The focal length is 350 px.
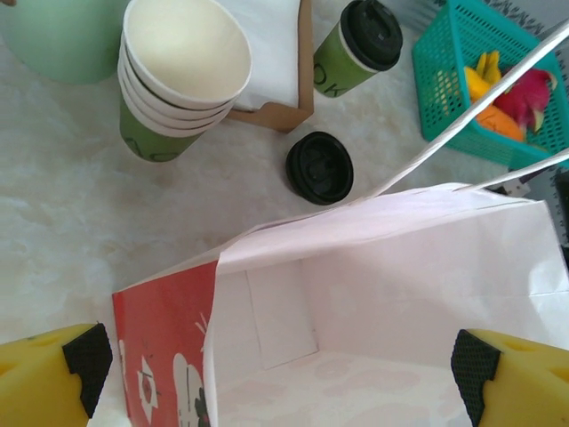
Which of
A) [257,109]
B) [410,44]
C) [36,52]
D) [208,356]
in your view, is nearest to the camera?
[208,356]

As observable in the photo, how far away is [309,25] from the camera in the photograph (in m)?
0.445

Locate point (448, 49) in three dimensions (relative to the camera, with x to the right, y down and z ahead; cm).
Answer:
(26.5, -26.1, 54.0)

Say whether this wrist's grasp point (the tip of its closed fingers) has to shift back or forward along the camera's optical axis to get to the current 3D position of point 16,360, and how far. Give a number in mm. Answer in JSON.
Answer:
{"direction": "back", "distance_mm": 23}

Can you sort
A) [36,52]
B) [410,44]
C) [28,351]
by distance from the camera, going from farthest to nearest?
[410,44], [36,52], [28,351]

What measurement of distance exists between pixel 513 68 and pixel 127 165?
73.9 centimetres

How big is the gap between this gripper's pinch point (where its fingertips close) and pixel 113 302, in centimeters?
26.8

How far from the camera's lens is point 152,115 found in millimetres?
249

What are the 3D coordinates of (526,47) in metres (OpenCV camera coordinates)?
(0.488, -0.332, 0.681)

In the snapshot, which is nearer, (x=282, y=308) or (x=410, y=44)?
(x=282, y=308)

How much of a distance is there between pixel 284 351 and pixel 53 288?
22.7 cm

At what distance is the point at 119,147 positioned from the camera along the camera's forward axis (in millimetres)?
348

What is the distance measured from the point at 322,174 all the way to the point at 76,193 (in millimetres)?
274

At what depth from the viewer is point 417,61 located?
0.619 meters

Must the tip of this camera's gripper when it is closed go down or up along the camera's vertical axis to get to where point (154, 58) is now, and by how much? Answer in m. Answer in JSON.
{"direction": "up", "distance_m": 0.165}

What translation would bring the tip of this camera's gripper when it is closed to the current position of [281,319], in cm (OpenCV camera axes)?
(0.2, 7.7, 28.3)

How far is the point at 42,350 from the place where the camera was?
0.245ft

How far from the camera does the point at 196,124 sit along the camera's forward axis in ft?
0.862

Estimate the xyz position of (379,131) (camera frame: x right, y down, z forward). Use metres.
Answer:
(0.158, -0.134, 0.547)

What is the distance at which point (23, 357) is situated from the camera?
0.237 ft

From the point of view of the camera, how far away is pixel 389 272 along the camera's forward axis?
0.970 feet

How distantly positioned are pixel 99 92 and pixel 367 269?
0.316 m

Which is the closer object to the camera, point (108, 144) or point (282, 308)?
point (108, 144)

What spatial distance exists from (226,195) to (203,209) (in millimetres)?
33

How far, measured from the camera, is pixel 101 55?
0.320 metres

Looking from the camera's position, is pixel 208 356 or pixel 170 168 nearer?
pixel 208 356

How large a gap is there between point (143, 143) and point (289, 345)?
24.9cm
